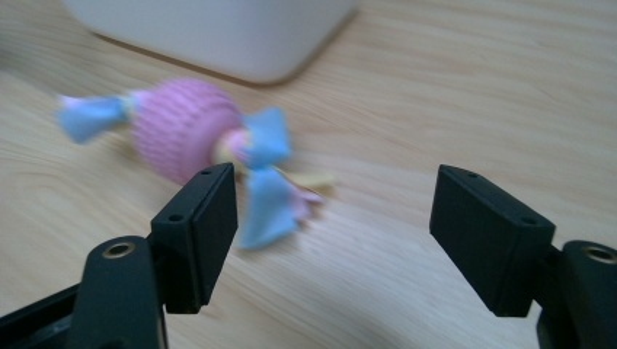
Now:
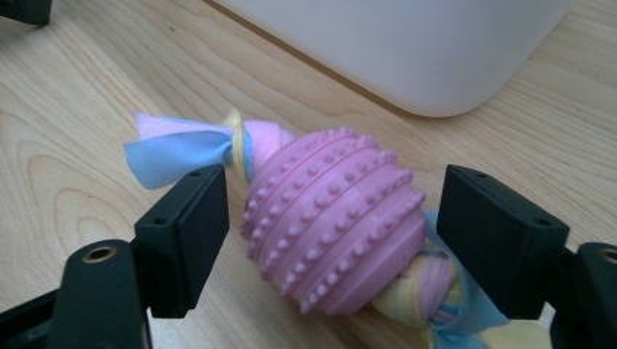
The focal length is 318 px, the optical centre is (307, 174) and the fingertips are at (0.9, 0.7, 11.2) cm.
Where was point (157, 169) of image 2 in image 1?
[79, 124]
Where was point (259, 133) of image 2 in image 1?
[143, 94]
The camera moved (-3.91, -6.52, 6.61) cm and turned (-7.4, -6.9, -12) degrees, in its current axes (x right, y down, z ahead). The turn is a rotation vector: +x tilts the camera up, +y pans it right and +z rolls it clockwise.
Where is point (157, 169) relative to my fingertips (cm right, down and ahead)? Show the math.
Match in image 1: (79, 124)
Lens distortion: small
Without the rotation = (79, 124) rotated by (7.4, 6.9, 12) degrees = (144, 45)
Parallax in y = 45 - 169 = -124 px
Pixels from centre = 45 - 174 = -129 px
Depth = (focal length · move down - pixels from centre · move ahead) / parallax = (318 · (-6.52) - (-129) · 6.61) / (-124) = (-2073.36 - (-852.69)) / (-124) = -1220.67 / (-124) = 9.8 cm
Right of the camera = (x - centre x) · depth / focal length = (157 - 307) · 9.8 / 318 = -4.6 cm
Down from the camera = (y - centre y) · depth / focal length = (169 - 174) · 9.8 / 318 = -0.2 cm
From the fingertips = (right, down, depth) - fingertips = (-4.6, -0.2, 9.8) - (0.9, 0.7, 11.2) = (-5.5, -0.9, -1.4) cm
Between the fingers? no
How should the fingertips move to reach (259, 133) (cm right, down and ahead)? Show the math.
Match in image 1: (143, 94)
Lens distortion: small
Without the rotation = (143, 94) rotated by (7.4, 6.9, 12) degrees = (206, 25)
Parallax in y = 25 - 133 = -108 px
Pixels from centre = 25 - 174 = -149 px
Depth = (focal length · move down - pixels from centre · move ahead) / parallax = (318 · (-6.52) - (-149) · 6.61) / (-108) = (-2073.36 - (-984.89)) / (-108) = -1088.47 / (-108) = 10.1 cm
Right of the camera = (x - centre x) · depth / focal length = (259 - 307) · 10.1 / 318 = -1.5 cm
Down from the camera = (y - centre y) · depth / focal length = (133 - 174) · 10.1 / 318 = -1.3 cm
From the fingertips = (right, down, depth) - fingertips = (-1.5, -1.3, 10.1) - (0.9, 0.7, 11.2) = (-2.4, -2.0, -1.1) cm
Between the fingers? no
